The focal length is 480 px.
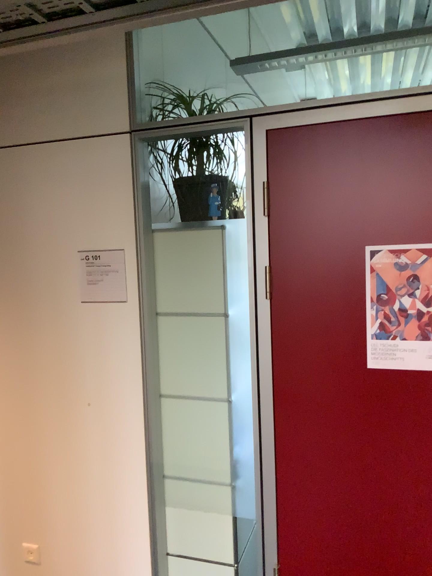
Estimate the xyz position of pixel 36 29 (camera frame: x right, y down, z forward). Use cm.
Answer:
(-51, -72, 136)

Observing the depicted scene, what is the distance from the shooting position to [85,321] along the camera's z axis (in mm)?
1985

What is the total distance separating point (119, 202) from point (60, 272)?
40cm

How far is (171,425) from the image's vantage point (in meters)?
2.02

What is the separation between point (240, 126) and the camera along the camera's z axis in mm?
1773

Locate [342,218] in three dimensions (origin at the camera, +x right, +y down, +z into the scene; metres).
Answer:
(0.44, -0.22, 1.64)

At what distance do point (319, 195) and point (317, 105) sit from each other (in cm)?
30

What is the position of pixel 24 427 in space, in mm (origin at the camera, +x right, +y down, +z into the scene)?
(-849, 650, 2131)

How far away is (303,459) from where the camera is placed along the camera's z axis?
1.75 metres

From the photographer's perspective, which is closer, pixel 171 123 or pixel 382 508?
pixel 382 508

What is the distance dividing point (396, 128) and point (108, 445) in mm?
1634

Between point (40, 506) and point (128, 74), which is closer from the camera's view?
point (128, 74)

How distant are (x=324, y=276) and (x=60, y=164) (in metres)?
1.16

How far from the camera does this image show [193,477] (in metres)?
2.01

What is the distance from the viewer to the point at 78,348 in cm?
201

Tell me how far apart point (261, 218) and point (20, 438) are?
1.46m

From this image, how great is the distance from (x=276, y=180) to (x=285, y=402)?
81cm

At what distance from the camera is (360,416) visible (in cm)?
167

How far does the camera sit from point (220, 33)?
10.3ft

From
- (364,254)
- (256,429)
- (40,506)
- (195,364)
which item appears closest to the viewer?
(364,254)

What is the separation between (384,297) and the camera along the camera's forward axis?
63.3 inches

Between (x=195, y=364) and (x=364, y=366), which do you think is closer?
(x=364, y=366)

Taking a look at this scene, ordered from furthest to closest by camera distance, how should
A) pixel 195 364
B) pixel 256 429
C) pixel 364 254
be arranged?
pixel 195 364, pixel 256 429, pixel 364 254
